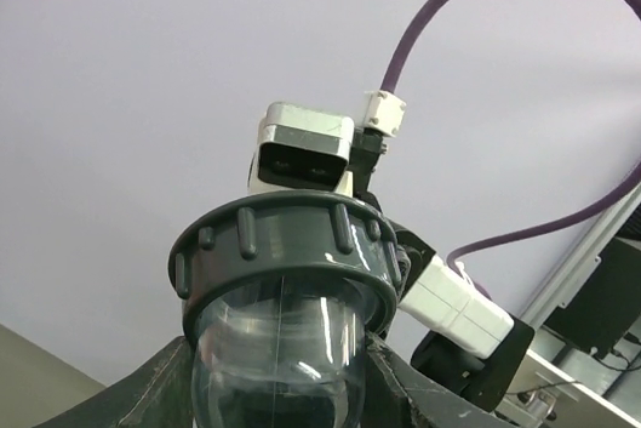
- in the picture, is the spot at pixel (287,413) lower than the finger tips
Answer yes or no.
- yes
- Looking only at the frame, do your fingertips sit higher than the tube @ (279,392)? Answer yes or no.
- yes
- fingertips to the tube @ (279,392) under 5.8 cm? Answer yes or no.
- yes
